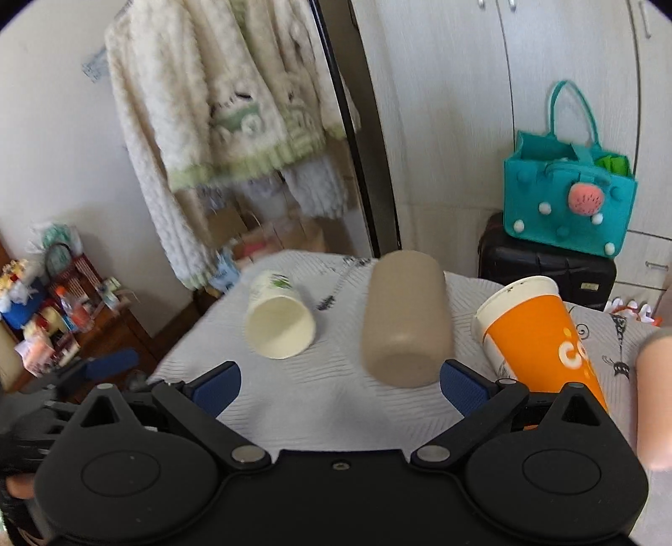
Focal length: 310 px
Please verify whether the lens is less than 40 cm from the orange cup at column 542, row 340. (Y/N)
Y
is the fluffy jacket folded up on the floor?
no, the fluffy jacket is hanging up, not folded on the floor.
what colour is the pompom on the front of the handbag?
coral pink
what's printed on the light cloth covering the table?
it has small dark drawings on it, including some that look like the eiffel tower.
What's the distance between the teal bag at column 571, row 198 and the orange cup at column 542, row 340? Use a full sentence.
The orange cup at column 542, row 340 lies at a distance from the teal bag at column 571, row 198 of about 43.9 cm.
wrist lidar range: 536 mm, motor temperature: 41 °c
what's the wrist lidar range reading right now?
the wrist lidar range is reading 536 mm.
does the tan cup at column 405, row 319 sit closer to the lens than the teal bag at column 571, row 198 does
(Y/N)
Y
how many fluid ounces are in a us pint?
there are 16 us fluid ounces in a us pint.
